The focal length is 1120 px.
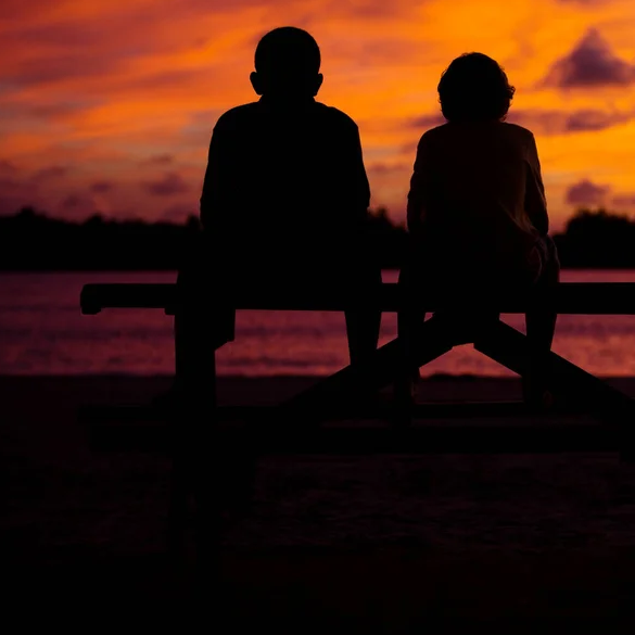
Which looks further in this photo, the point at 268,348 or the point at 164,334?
the point at 164,334

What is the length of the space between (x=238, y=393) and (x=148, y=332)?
38.8 m

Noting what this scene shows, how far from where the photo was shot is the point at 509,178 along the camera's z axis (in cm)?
451

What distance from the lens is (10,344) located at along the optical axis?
141 feet

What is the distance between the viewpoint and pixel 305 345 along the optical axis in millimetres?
41032

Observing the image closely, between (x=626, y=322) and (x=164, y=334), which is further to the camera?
(x=626, y=322)

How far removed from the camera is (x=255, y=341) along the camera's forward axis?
43.5 meters

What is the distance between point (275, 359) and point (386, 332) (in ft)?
64.0

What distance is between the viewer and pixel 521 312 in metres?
4.26

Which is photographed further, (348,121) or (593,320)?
(593,320)

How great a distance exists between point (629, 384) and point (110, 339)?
33.2 metres

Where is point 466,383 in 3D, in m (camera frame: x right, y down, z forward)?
(2.08, 0.93, 15.72)

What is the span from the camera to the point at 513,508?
5.96m

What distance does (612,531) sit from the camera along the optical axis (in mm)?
5371

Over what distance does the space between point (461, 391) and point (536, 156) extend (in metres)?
9.79

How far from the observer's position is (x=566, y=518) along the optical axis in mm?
5703

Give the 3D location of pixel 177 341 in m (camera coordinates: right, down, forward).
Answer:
(-0.56, 0.10, 4.48)

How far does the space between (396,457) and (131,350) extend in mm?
32236

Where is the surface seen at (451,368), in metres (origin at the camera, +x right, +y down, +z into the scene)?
(3.22, 1.23, 27.12)

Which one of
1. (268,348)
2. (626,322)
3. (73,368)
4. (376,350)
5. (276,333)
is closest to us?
(376,350)

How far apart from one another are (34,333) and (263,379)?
36.5 metres

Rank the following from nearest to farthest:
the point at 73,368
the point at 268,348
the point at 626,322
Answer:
the point at 73,368 < the point at 268,348 < the point at 626,322

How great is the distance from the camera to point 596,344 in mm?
41464
